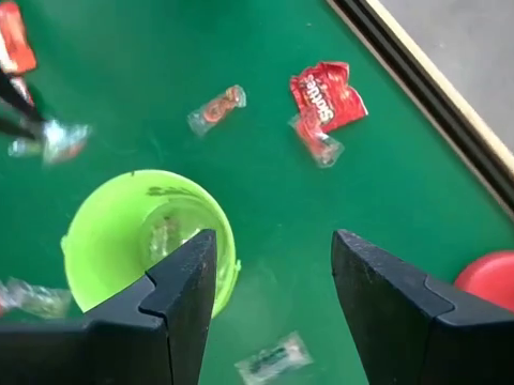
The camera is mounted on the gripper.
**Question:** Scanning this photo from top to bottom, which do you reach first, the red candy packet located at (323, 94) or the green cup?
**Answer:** The red candy packet

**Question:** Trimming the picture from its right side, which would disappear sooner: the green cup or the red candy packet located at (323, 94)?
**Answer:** The red candy packet

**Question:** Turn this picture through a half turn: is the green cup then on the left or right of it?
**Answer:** Right

